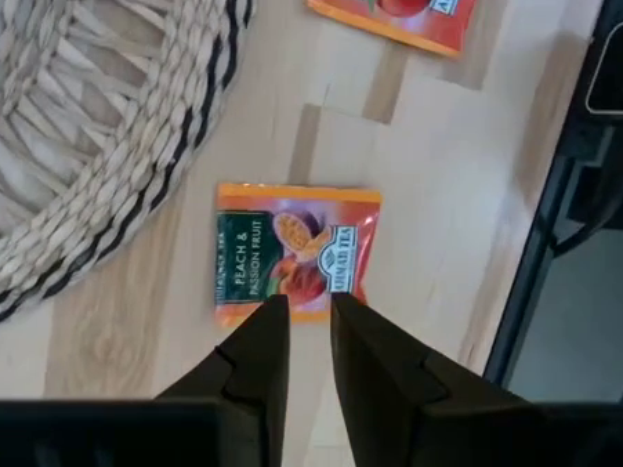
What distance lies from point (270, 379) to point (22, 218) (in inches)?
6.00

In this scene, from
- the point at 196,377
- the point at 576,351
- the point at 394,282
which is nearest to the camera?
the point at 196,377

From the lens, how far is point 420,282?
0.804ft

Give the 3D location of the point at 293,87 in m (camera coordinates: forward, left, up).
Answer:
(0.195, 0.008, 0.063)

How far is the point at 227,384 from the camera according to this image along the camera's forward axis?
6.3 centimetres

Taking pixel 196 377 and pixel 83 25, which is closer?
pixel 196 377

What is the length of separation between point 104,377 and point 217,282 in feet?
0.226

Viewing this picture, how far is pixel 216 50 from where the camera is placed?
17.5 centimetres

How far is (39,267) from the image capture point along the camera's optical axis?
17.4 centimetres

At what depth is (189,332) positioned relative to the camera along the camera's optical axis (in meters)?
0.207

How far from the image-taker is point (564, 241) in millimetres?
266

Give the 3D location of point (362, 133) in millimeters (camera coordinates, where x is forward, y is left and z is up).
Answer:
(212, -23, 47)

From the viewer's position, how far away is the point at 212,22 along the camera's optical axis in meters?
0.172

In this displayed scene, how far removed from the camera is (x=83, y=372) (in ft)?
0.636

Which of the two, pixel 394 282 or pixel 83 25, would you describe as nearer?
pixel 83 25

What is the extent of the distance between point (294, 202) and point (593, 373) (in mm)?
243

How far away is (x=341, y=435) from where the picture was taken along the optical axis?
0.830ft

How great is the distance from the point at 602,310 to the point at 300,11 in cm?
25.7

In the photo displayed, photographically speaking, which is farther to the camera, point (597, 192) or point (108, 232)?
point (597, 192)

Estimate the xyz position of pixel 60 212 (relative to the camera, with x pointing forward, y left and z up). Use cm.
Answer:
(17.2, 10.2, 0.9)

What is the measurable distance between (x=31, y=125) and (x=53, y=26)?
0.122 ft

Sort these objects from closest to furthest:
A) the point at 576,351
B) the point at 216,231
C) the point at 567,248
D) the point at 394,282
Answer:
the point at 216,231, the point at 394,282, the point at 567,248, the point at 576,351

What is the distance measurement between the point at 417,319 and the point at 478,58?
5.36 inches
